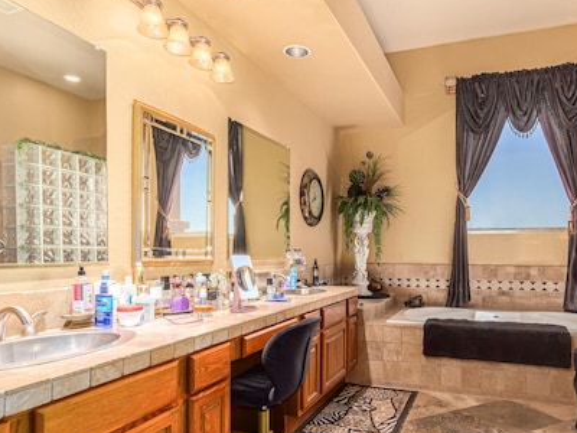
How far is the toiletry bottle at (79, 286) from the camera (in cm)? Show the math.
Edges: (79, 266), (78, 313)
Physical size ~ 18.4 cm
Size in the image = sqrt((79 - 78)**2 + (313 - 266)**2) = 47 px
Focal length ~ 430 px
Depth = focal length * physical size / size in the image = 430 * 18.4 / 47 = 168.3 cm
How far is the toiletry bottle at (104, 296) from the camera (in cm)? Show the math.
Edges: (104, 271), (104, 328)
Physical size ~ 21.7 cm
Size in the image = 328 - 271 = 57 px
Depth = focal length * physical size / size in the image = 430 * 21.7 / 57 = 163.7 cm
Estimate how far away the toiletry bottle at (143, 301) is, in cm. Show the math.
Edges: (138, 284), (152, 320)
Physical size ~ 16.5 cm
Size in the image = sqrt((152 - 138)**2 + (320 - 284)**2) = 39 px
Depth = focal length * physical size / size in the image = 430 * 16.5 / 39 = 181.9 cm
